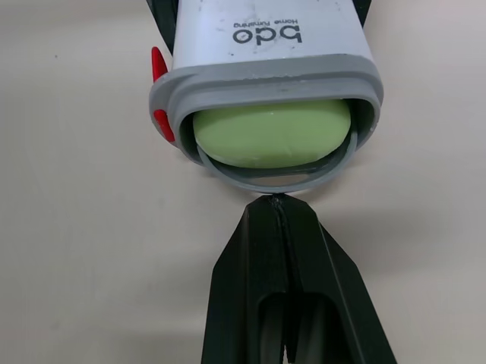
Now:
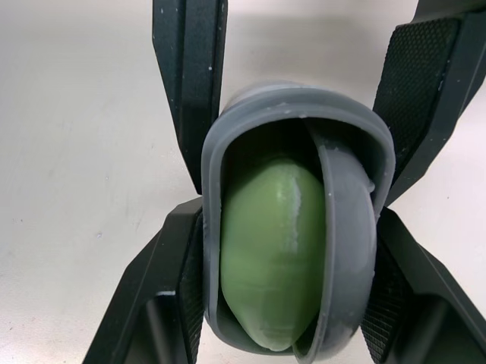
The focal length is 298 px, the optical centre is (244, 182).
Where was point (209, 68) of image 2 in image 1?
moved
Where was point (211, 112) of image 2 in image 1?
moved
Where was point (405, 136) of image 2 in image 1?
moved
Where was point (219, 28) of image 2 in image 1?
moved
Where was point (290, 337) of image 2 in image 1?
moved
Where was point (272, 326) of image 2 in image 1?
moved
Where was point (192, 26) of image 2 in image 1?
moved
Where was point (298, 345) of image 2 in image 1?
on the gripper
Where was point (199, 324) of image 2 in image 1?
on the gripper
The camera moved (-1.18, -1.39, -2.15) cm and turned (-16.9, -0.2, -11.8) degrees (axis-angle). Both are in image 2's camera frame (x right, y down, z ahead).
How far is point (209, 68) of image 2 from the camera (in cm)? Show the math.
Match in image 1: it moved, so can't triangulate
Depth by eye ≈ 6.0 cm
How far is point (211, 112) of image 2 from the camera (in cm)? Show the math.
Match in image 1: it moved, so can't triangulate
Depth by eye ≈ 6.1 cm
